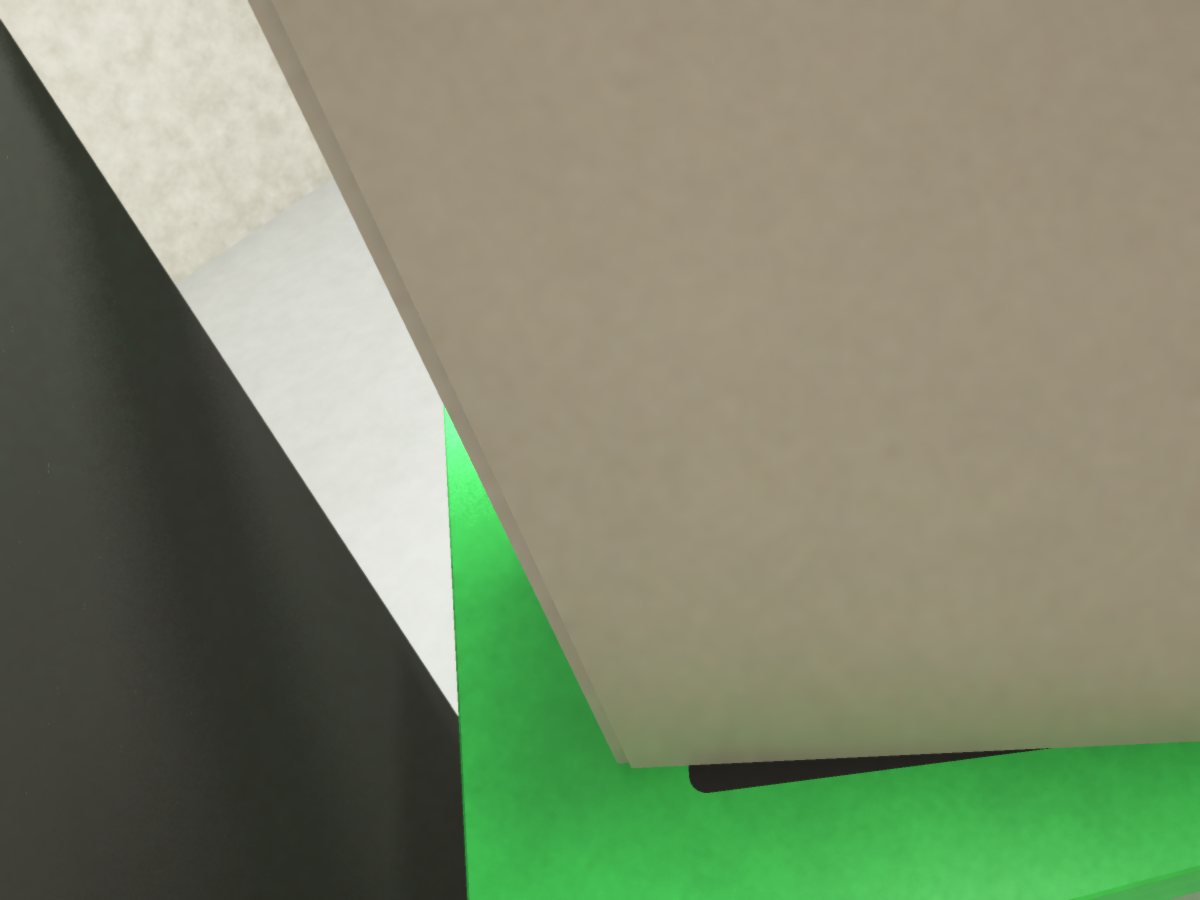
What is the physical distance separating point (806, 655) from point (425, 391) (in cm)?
202.9

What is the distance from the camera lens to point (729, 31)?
287 mm

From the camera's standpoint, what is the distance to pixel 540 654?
2.207 ft

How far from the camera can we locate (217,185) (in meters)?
3.21

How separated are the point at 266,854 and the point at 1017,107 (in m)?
0.84

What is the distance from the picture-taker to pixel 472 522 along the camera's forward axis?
78.2cm

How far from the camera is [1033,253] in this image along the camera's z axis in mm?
329

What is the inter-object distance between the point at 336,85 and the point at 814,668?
35.4 cm

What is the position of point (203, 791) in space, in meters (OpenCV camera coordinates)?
(-0.319, 0.275, 0.801)

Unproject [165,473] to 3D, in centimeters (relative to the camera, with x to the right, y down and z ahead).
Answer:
(-38.9, 2.1, 89.2)

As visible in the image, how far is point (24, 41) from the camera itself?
2.70m

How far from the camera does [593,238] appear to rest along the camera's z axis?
34.0cm

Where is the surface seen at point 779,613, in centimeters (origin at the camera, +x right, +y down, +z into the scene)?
(8.6, 7.8, 47.7)

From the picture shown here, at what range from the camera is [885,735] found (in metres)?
0.55

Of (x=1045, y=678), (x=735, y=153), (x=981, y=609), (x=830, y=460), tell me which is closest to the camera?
(x=735, y=153)

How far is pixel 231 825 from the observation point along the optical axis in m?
0.83

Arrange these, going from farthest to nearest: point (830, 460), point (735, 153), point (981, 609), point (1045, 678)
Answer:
point (1045, 678), point (981, 609), point (830, 460), point (735, 153)

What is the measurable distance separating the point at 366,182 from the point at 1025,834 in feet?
1.47

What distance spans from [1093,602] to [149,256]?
0.90 metres

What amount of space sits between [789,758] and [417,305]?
354mm

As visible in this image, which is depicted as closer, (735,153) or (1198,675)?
(735,153)

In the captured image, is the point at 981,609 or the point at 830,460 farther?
the point at 981,609
